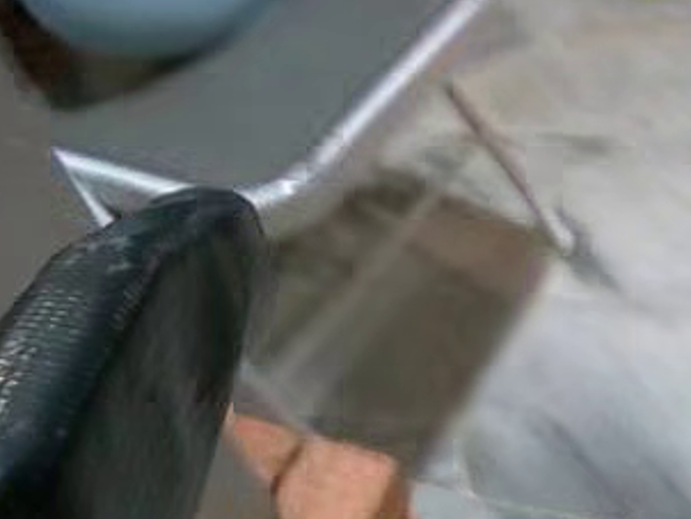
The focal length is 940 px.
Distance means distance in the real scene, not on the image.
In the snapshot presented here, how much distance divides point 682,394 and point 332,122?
0.490 meters

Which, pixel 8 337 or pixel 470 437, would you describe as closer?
pixel 8 337

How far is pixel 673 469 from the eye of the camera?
91.4 cm

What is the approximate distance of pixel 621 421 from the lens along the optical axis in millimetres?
967

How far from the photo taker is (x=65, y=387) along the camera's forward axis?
0.067 m

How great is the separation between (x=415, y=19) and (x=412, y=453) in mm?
454

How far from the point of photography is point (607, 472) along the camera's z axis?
0.933m

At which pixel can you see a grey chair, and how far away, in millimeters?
(250,81), 845 millimeters

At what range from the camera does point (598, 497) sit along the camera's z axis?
91.9 cm

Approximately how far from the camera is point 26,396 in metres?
0.067

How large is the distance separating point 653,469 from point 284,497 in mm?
377

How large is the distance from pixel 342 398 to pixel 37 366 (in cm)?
103.0

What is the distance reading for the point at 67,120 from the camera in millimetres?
881

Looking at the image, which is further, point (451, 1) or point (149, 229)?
point (451, 1)

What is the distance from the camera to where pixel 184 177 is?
767mm

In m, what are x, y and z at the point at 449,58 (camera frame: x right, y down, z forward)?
(0.094, -0.182, 0.839)

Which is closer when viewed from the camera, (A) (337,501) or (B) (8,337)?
(B) (8,337)

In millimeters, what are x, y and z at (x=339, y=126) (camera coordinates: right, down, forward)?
(-4, -108, 766)
